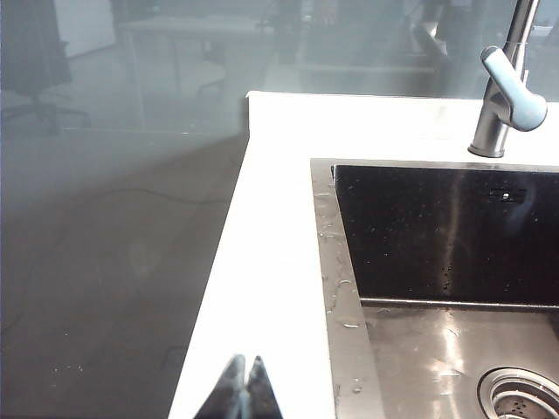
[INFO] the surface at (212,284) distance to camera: 0.270m.
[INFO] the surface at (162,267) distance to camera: 0.725m.
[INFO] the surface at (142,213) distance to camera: 0.674m.
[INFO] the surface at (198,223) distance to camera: 0.683m.
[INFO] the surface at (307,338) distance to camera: 0.227m.
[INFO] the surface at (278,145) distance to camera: 0.551m.
